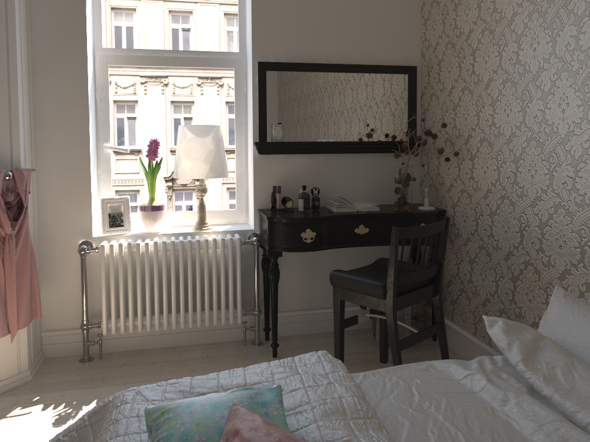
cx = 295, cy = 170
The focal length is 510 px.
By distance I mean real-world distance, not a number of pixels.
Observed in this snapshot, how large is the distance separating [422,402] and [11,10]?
100 inches

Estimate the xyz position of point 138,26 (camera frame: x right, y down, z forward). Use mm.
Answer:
(-997, -913, 3239)

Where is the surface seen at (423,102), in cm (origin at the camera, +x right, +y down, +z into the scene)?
(85, -45, 334)

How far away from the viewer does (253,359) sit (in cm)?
290

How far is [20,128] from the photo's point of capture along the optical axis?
261 centimetres

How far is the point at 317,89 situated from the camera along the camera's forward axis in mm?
3221

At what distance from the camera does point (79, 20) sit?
2.89m

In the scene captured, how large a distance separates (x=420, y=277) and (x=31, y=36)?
2.46 m

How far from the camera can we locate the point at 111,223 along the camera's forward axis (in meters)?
3.03

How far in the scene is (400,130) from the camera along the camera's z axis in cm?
336

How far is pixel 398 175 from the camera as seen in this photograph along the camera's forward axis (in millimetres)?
3108

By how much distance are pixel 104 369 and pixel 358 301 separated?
1459 mm

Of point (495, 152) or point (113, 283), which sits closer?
point (495, 152)

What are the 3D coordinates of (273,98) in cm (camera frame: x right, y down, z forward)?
(-13, -44, 316)

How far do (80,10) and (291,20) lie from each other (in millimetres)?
1230

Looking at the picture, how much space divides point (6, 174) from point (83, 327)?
0.97 metres

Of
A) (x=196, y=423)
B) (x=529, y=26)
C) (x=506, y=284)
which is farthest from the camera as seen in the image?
(x=506, y=284)

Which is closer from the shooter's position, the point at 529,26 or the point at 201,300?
the point at 529,26

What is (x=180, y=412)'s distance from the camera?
3.78 ft

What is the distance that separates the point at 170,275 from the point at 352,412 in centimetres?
199

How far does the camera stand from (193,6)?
3308 millimetres

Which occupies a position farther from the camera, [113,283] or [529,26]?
[113,283]

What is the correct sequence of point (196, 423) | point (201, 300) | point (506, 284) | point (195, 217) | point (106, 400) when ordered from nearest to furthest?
point (196, 423) < point (106, 400) < point (506, 284) < point (201, 300) < point (195, 217)
